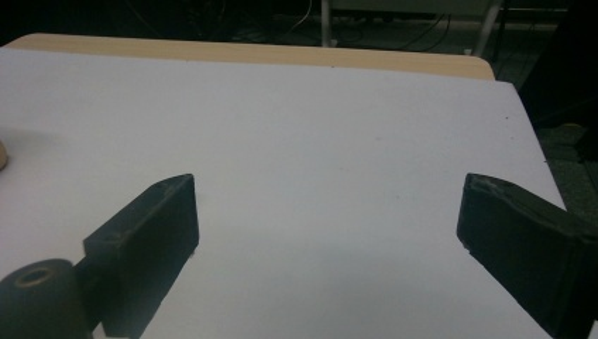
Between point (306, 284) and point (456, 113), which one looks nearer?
point (306, 284)

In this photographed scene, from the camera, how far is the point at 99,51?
508mm

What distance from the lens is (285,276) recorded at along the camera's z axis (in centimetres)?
19.8

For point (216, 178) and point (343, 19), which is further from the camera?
point (343, 19)

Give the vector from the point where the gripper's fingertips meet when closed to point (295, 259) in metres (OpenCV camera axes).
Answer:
(-0.011, 0.054, 0.093)

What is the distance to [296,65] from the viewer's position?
0.382m

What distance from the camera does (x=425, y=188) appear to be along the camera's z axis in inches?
9.27

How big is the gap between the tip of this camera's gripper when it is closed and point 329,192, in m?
0.130

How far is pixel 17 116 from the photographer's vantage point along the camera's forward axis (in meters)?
0.355

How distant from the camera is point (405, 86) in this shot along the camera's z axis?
330 millimetres

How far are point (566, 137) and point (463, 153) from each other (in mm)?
1203

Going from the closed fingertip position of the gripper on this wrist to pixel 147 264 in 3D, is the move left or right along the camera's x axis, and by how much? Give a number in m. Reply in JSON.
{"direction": "left", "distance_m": 0.042}

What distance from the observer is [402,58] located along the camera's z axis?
410 millimetres

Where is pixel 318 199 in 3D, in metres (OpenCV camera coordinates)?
(0.015, 0.024, 0.237)

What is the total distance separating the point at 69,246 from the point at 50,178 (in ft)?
0.296

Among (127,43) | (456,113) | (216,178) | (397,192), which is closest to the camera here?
(397,192)

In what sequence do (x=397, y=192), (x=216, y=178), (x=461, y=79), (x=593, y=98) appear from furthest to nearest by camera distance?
(x=593, y=98) → (x=461, y=79) → (x=216, y=178) → (x=397, y=192)

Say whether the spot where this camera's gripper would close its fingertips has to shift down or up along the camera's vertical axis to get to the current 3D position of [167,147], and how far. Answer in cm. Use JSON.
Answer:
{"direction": "up", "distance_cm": 2.7}

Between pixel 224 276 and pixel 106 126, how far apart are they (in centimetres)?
23.2

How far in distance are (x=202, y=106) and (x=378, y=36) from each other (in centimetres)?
168.7

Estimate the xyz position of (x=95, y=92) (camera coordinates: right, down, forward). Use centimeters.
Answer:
(-25.2, -9.5, 37.8)

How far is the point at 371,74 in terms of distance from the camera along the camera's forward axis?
353mm

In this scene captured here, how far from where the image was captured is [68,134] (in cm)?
32.2

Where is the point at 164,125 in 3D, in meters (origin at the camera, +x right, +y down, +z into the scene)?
(-0.140, -0.046, 0.319)

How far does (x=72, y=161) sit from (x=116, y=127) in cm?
5.4

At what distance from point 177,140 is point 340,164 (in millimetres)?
162

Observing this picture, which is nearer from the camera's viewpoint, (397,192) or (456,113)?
(397,192)
